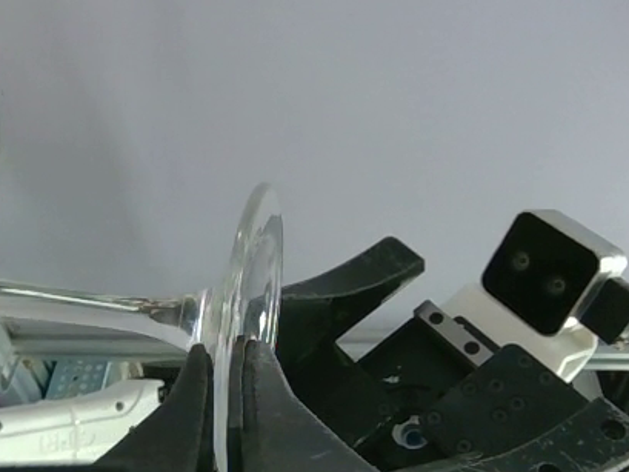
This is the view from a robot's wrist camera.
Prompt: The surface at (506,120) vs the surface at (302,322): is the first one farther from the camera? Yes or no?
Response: yes

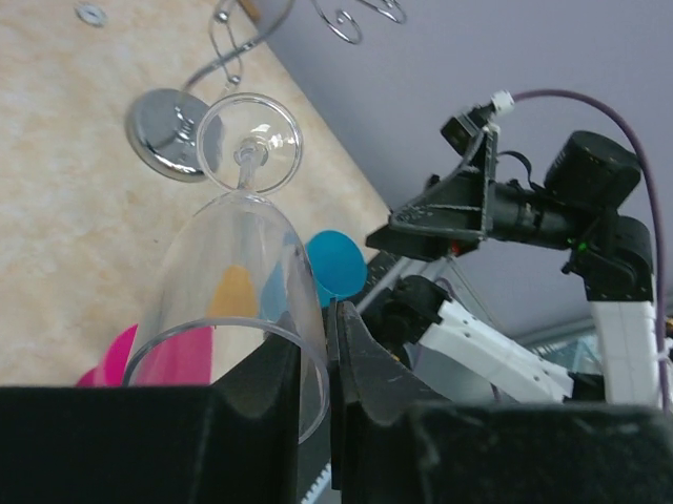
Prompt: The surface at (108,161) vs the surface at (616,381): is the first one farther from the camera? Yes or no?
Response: yes

